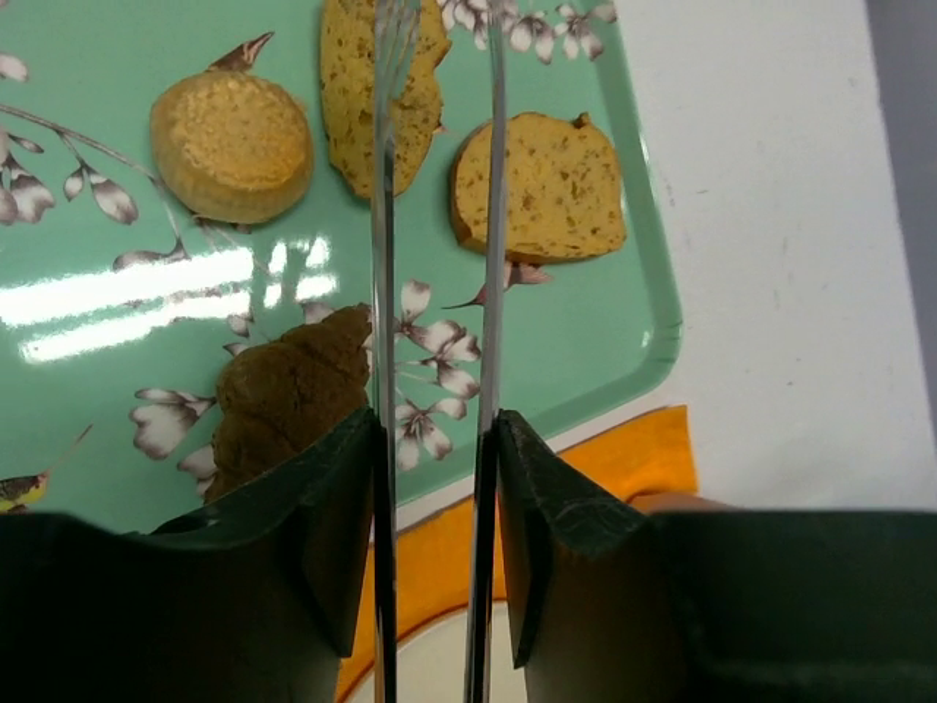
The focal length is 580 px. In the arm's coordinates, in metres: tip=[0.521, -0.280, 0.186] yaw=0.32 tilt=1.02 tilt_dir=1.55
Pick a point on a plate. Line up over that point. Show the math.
Plate: pixel (132, 299)
Where the gripper would land: (326, 406)
Error right in the picture ≈ -0.076 m
Error up in the picture ≈ 0.047 m
Picture right, in the arm's axes = (cos(yaw), sin(yaw)) = (cos(0.32), sin(0.32)) = (0.949, 0.315)
Picture up, in the arm's axes = (-sin(yaw), cos(yaw)) = (-0.315, 0.949)
Move = error right × picture right + error up × picture up = -0.076 × (0.949, 0.315) + 0.047 × (-0.315, 0.949) = (-0.087, 0.021) m
Target = tip + move = (0.521, -0.280) + (-0.087, 0.021) = (0.434, -0.259) m
Distance to move = √((-0.087)² + 0.021²) = 0.089 m
Lined up before the move (within 0.02 m)? 0.089 ≥ 0.02, so no
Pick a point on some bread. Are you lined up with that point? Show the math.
Bread: pixel (564, 175)
Where the gripper would land: (326, 406)
Error right in the picture ≈ 0.139 m
Error up in the picture ≈ 0.129 m
Picture right, in the arm's axes = (cos(yaw), sin(yaw)) = (cos(0.32), sin(0.32)) = (0.949, 0.315)
Picture up, in the arm's axes = (-sin(yaw), cos(yaw)) = (-0.315, 0.949)
Move = error right × picture right + error up × picture up = 0.139 × (0.949, 0.315) + 0.129 × (-0.315, 0.949) = (0.091, 0.166) m
Target = tip + move = (0.521, -0.280) + (0.091, 0.166) = (0.612, -0.114) m
Distance to move = √(0.091² + 0.166²) = 0.189 m
Lined up (within 0.02 m)? 0.189 ≥ 0.02, so no
